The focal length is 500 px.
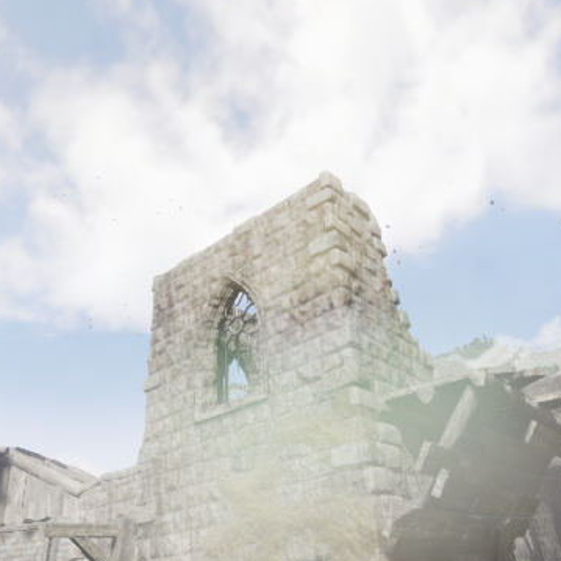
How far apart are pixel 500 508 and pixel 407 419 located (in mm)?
2766

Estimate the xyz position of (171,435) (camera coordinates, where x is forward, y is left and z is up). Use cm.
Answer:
(1114, 241, -351)

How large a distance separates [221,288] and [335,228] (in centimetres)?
328

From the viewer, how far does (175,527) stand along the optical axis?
996 cm

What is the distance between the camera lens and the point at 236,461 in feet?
31.2

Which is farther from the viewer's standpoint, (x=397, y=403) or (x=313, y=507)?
(x=397, y=403)

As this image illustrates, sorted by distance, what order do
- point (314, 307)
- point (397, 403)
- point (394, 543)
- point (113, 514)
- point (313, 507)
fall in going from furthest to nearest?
point (113, 514) > point (314, 307) > point (397, 403) > point (313, 507) > point (394, 543)

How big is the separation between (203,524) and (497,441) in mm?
5695

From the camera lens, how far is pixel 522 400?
8635mm

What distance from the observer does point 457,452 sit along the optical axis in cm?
755

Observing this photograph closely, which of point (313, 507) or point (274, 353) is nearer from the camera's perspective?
point (313, 507)

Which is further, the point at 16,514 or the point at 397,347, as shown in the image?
the point at 16,514

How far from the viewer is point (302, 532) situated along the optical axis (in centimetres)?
795

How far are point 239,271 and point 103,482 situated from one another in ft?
25.7

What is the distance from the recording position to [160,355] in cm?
1258

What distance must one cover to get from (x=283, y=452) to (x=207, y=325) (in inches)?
155

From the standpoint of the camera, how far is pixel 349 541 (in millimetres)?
7349

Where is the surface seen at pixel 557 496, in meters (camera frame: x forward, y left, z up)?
(24.37, -14.25, -11.17)

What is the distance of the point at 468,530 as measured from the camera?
8348 millimetres

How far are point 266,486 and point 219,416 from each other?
1.99 meters

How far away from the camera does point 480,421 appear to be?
8.14 meters

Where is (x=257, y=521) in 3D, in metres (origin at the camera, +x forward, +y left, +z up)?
(8.65, 0.40, -4.29)

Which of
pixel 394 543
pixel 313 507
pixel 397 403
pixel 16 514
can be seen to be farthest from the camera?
pixel 16 514
